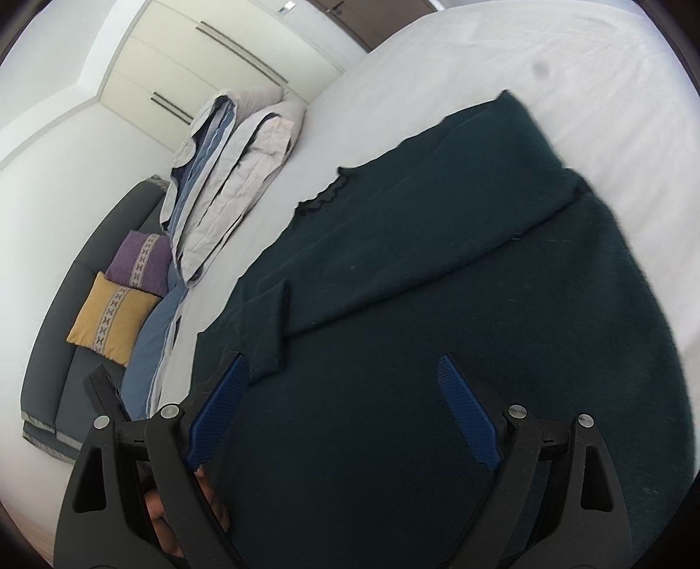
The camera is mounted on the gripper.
Prompt: 20 cm: is point (565, 214) farther than that from the camera?
Response: No

Prompt: How far back from the lens is point (517, 230)?
Response: About 14 cm

Prompt: Depth of point (368, 381) from the viewer?
Response: About 18 cm

Prompt: What is the depth value of point (382, 73)?
Response: About 58 cm

